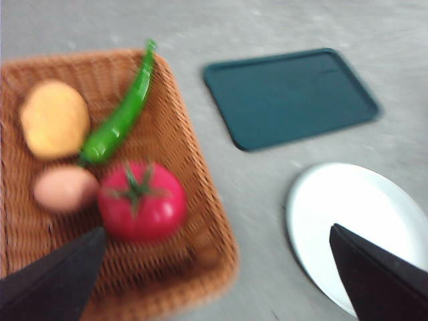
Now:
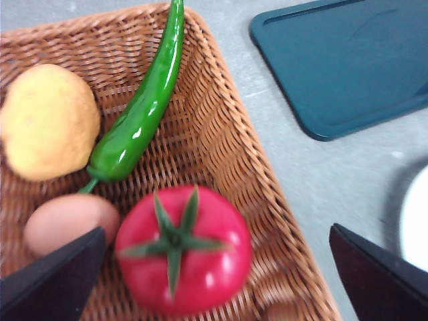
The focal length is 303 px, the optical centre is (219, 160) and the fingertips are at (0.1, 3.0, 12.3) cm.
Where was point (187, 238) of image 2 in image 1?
[145, 191]
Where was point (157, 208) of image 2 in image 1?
[128, 173]
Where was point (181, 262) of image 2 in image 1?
[140, 205]
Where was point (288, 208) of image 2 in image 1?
[212, 183]
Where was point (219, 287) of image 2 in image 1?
[163, 222]
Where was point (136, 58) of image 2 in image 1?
[119, 85]
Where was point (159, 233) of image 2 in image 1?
[128, 188]
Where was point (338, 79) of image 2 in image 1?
[262, 113]
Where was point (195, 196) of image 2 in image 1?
[152, 168]
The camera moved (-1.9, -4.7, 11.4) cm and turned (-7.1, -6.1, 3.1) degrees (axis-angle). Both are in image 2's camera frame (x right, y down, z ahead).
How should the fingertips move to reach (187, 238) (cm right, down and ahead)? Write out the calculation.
In image 1: (145, 191)
Lens distortion: small
With the camera's turn undone = (145, 191) rotated by (7.1, 6.1, -3.1) degrees = (180, 156)
Disparity in y = 156 - 238 = -82 px
Pixels from centre = 156 - 160 = -4 px
Depth = (focal length × move down - pixels from centre × move ahead) / disparity = (303 × (-4.7) - (-4) × 11.4) / (-82) = (-1424.1 - (-45.6)) / (-82) = -1378.5 / (-82) = 16.8 cm
Right of the camera = (x - centre x) × depth / focal length = (187 - 219) × 16.8 / 303 = -1.8 cm
Down from the camera = (y - centre y) × depth / focal length = (238 - 160) × 16.8 / 303 = 4.3 cm
From the fingertips = (right, down, depth) - fingertips = (-1.8, 4.3, 16.8) - (0.1, 3.0, 12.3) = (-1.9, 1.3, 4.5) cm
Between the fingers? no
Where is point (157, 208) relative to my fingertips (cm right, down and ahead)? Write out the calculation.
In image 1: (128, 173)
Lens distortion: small
With the camera's turn undone = (128, 173) rotated by (7.1, 6.1, -3.1) degrees = (162, 139)
Disparity in y = 139 - 208 = -69 px
Pixels from centre = 139 - 160 = -21 px
Depth = (focal length × move down - pixels from centre × move ahead) / disparity = (303 × (-4.7) - (-21) × 11.4) / (-69) = (-1424.1 - (-239.4)) / (-69) = -1184.7 / (-69) = 17.2 cm
Right of the camera = (x - centre x) × depth / focal length = (157 - 219) × 17.2 / 303 = -3.5 cm
Down from the camera = (y - centre y) × depth / focal length = (208 - 160) × 17.2 / 303 = 2.7 cm
From the fingertips = (right, down, depth) - fingertips = (-3.5, 2.7, 17.2) - (0.1, 3.0, 12.3) = (-3.6, -0.3, 4.9) cm
Between the fingers? no
